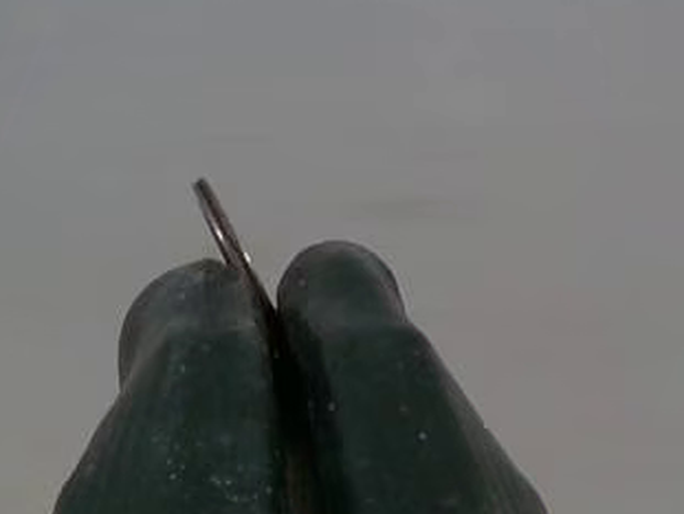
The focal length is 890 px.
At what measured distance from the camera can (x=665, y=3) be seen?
0.307m

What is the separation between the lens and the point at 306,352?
76 mm

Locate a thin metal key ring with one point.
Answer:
(223, 233)

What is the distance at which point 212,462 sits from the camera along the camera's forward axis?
6.2cm

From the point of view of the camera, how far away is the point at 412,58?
321 millimetres

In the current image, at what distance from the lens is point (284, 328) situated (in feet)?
0.280

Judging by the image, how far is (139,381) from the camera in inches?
2.78

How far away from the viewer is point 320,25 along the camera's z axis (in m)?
0.314

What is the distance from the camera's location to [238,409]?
6.7 cm
